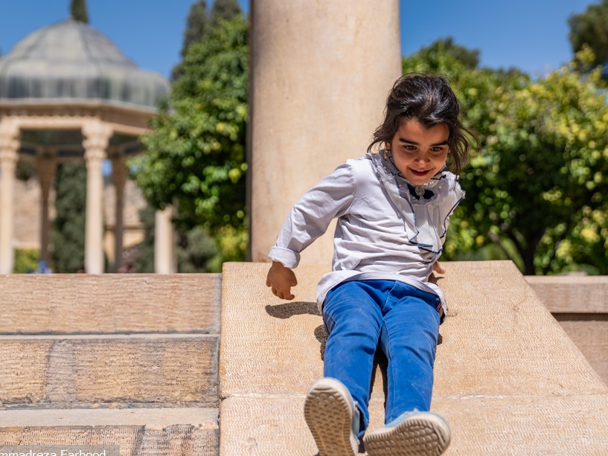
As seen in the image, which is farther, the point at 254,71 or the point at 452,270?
the point at 254,71

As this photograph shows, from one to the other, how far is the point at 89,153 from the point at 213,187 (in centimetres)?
527

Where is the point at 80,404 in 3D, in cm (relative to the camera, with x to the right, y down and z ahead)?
(-85, 67, 300)

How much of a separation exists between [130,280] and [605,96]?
10.6 metres

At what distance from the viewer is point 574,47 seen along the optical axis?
34147 mm

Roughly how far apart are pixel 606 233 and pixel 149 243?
736 inches

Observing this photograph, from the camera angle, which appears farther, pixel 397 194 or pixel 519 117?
pixel 519 117

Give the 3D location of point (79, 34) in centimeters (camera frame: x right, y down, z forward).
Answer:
(-532, -458, 1871)

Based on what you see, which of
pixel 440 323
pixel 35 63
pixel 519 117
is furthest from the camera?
pixel 35 63

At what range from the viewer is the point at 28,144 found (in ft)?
68.5

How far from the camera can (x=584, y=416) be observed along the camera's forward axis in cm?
259

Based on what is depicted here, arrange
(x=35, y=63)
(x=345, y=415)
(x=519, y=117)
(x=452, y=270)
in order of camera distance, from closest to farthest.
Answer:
(x=345, y=415) < (x=452, y=270) < (x=519, y=117) < (x=35, y=63)

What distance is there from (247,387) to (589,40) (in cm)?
3353

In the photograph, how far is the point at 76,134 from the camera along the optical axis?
20.4 m

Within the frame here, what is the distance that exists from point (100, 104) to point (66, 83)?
825mm

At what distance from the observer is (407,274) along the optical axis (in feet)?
9.64

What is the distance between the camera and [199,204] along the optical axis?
40.9ft

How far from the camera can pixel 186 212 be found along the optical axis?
585 inches

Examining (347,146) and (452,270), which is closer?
(452,270)

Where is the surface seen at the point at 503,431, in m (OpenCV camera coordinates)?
(0.62, 0.64, 2.49)

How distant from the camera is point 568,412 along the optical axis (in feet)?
8.57

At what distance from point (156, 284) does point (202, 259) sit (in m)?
24.5

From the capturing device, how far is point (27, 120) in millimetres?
16252
